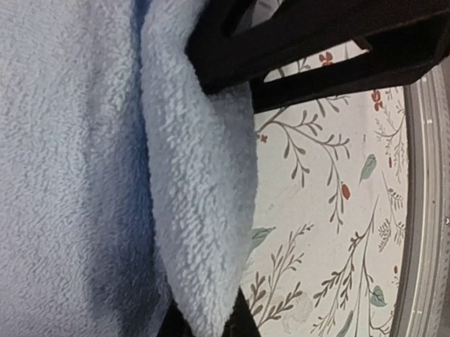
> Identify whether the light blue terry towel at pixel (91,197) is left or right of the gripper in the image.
Left, as far as I can tell.
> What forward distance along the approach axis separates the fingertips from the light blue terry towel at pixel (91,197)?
6 millimeters ahead.
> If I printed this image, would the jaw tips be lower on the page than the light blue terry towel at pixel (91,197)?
Yes.
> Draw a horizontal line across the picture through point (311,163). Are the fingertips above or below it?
The fingertips appear below point (311,163) in the picture.
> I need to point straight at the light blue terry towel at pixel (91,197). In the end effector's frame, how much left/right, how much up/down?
The gripper should go 35 millimeters to the left and 36 millimeters up.
